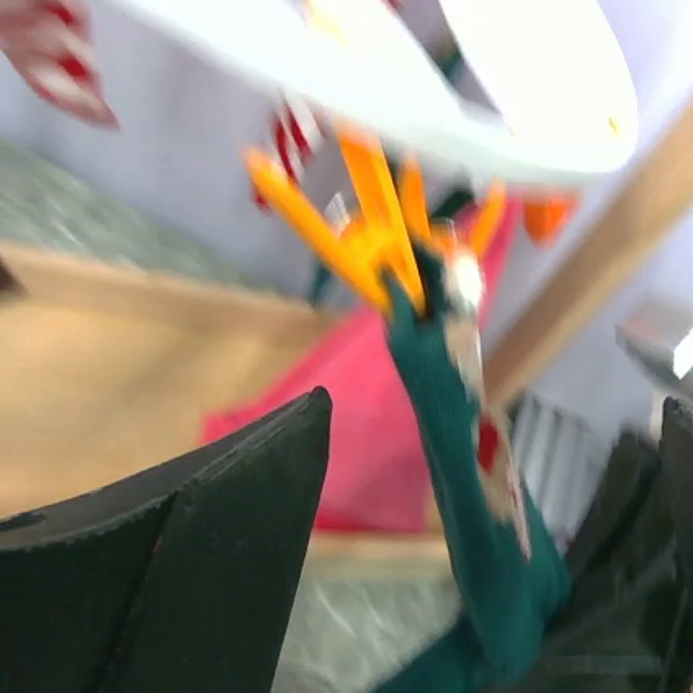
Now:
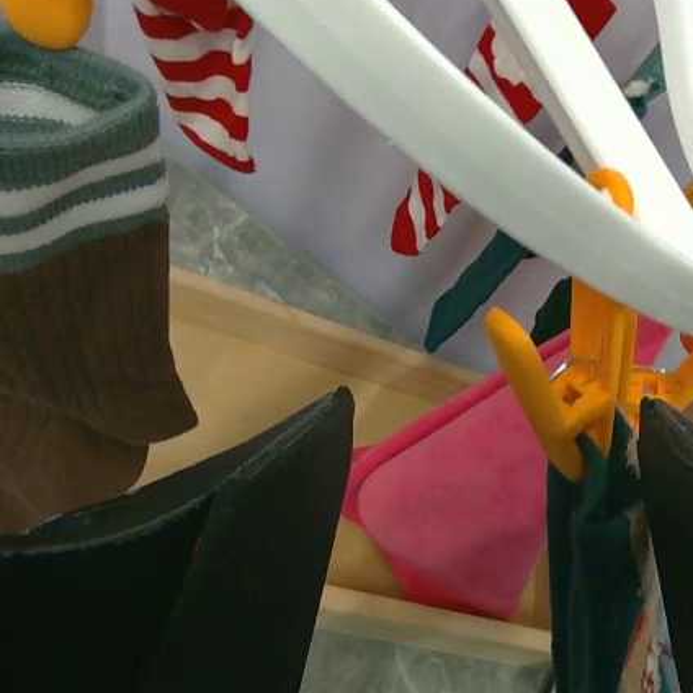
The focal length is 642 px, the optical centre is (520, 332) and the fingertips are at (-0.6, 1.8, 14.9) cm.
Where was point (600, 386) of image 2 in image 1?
[384, 223]
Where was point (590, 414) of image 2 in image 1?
[386, 252]
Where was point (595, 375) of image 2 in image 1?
[375, 213]
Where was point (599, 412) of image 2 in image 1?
[394, 250]
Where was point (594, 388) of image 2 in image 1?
[379, 226]
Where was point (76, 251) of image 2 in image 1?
out of view
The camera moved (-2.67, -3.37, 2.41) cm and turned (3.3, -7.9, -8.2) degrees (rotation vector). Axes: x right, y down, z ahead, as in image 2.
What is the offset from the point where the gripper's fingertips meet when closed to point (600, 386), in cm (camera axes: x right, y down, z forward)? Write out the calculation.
Match in image 1: (384, 223)
Lens distortion: small
Corrected for the turn = (384, 223) rotated by (-3.3, 7.9, 8.2) degrees = (489, 251)
Shift in y = 251 - 386 = -135 px
Pixels from centre = 251 - 332 = -81 px
Depth = (focal length × move down - pixels from centre × move ahead) / shift = (642 × (-3.37) - (-81) × 2.41) / (-135) = (-2163.54 - (-195.21)) / (-135) = -1968.33 / (-135) = 14.6 cm
Right of the camera = (x - centre x) × depth / focal length = (600 - 520) × 14.6 / 642 = 1.8 cm
Down from the camera = (y - centre y) × depth / focal length = (386 - 332) × 14.6 / 642 = 1.2 cm
Offset = (right, down, depth) - fingertips = (1.8, 1.2, 14.6) - (-0.6, 1.8, 14.9) = (2.4, -0.6, -0.3) cm
Between the fingers? maybe
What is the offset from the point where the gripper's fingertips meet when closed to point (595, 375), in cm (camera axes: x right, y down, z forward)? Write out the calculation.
Match in image 1: (375, 213)
Lens distortion: small
Corrected for the turn = (375, 213) rotated by (-3.3, 7.9, 8.2) degrees = (482, 240)
Shift in y = 240 - 375 = -135 px
Pixels from centre = 240 - 332 = -92 px
Depth = (focal length × move down - pixels from centre × move ahead) / shift = (642 × (-3.37) - (-92) × 2.41) / (-135) = (-2163.54 - (-221.72)) / (-135) = -1941.82 / (-135) = 14.4 cm
Right of the camera = (x - centre x) × depth / focal length = (595 - 520) × 14.4 / 642 = 1.7 cm
Down from the camera = (y - centre y) × depth / focal length = (375 - 332) × 14.4 / 642 = 1.0 cm
Offset = (right, down, depth) - fingertips = (1.7, 1.0, 14.4) - (-0.6, 1.8, 14.9) = (2.3, -0.8, -0.5) cm
Between the fingers? maybe
